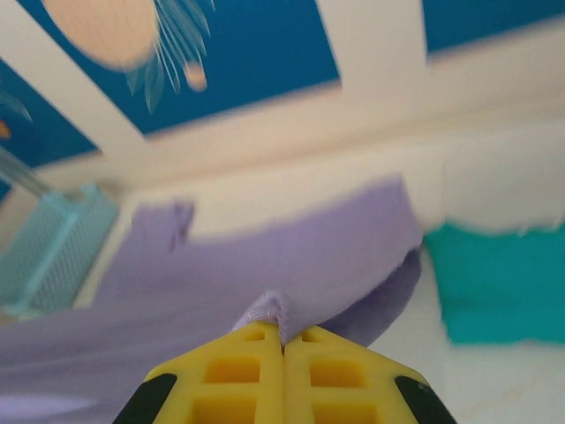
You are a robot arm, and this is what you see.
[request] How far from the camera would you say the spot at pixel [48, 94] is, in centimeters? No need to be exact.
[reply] 64
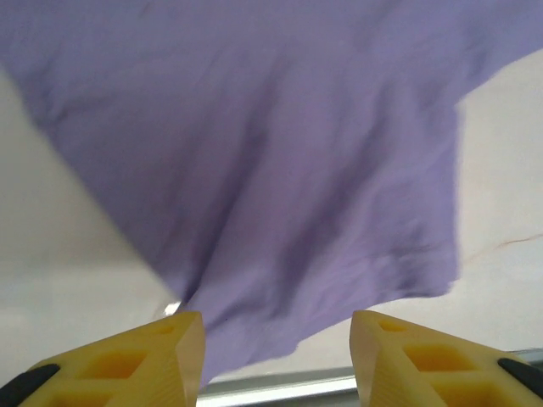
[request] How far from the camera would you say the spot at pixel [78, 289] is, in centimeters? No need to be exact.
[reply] 15
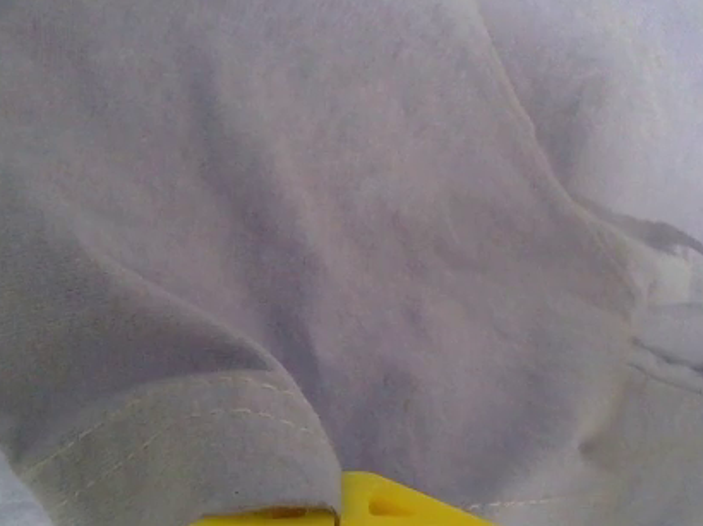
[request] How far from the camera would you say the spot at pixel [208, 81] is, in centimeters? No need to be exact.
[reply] 15
